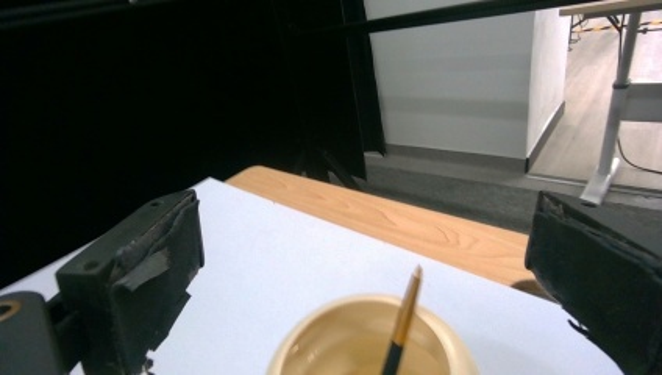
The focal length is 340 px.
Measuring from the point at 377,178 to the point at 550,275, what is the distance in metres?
1.695

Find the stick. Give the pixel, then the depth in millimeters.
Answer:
(405, 317), 173 millimeters

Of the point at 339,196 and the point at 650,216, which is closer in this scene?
the point at 339,196

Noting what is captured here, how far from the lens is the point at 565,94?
2.211 metres

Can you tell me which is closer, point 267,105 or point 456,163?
point 267,105

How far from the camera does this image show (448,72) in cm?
152.1

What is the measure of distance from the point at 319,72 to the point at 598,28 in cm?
355.7

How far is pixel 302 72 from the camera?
139.2 centimetres

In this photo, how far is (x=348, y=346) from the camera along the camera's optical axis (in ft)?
0.659

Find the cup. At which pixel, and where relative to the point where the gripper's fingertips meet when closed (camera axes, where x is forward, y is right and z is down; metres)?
(372,344), offset (0.089, 0.016, 0.087)

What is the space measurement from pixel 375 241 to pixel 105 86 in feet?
3.221

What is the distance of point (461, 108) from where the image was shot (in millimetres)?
1571

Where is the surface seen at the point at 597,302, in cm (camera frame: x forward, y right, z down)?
(6.7, 5.3, 2.3)

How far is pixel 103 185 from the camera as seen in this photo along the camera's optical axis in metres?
1.023

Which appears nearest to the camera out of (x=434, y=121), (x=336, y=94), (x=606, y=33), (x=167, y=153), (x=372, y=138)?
(x=167, y=153)

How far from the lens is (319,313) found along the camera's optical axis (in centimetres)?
19.0

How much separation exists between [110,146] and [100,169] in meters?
0.075

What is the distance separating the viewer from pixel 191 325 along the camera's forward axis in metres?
0.330

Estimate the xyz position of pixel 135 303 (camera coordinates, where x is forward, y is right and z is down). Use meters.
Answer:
(0.064, -0.037, 0.022)
